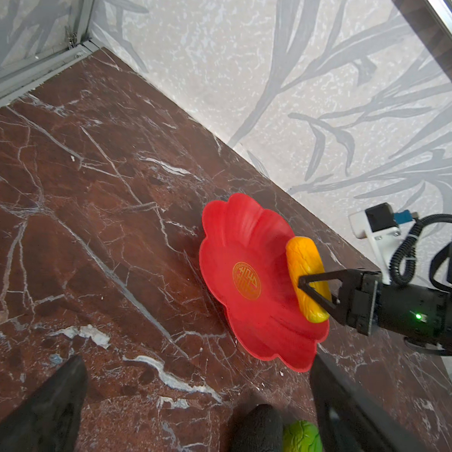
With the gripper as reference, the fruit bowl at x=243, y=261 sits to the right.
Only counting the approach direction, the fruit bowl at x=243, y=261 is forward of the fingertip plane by 29.4 centimetres.
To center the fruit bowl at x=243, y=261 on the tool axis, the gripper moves 8.0 centimetres to the right and 15.4 centimetres down.
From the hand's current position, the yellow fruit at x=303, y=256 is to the right.
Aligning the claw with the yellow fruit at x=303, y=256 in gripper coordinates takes 16.2 centimetres to the right and 12.2 centimetres down.
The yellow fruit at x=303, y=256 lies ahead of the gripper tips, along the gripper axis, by 25.6 centimetres.
